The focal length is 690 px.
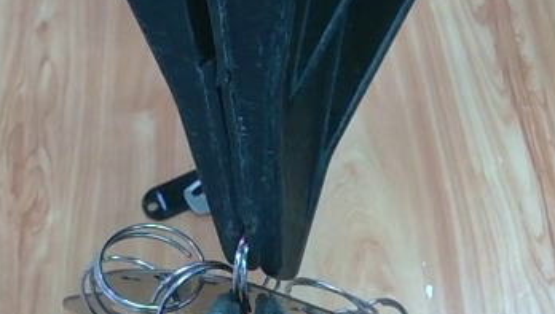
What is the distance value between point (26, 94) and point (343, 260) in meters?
0.238

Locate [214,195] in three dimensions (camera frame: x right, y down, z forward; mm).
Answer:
(-13, 8, 136)

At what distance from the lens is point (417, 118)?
42.0cm

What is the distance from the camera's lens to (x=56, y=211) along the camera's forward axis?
407 mm

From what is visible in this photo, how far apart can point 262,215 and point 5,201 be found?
325 millimetres

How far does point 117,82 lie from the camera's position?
17.88 inches

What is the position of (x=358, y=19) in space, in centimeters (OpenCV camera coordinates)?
(1.7, -2.8, 15.0)

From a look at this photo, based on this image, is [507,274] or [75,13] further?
[75,13]

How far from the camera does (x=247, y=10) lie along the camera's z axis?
11.6 centimetres

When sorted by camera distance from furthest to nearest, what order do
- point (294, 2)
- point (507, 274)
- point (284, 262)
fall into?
point (507, 274)
point (284, 262)
point (294, 2)

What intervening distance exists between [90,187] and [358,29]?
0.298m

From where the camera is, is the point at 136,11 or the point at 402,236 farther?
the point at 402,236

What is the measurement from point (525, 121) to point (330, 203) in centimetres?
12.5

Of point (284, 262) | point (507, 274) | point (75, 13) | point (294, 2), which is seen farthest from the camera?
point (75, 13)

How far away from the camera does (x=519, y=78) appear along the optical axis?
42.8 cm

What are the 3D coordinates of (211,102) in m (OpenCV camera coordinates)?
(-0.012, -0.010, 0.127)

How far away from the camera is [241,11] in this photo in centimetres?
11.6

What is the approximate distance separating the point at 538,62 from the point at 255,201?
13.74 inches

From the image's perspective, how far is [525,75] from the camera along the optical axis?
0.430 m

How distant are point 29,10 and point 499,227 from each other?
0.349 metres

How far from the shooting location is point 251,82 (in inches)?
4.78

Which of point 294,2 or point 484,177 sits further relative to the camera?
point 484,177

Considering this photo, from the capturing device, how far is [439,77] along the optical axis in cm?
43.4
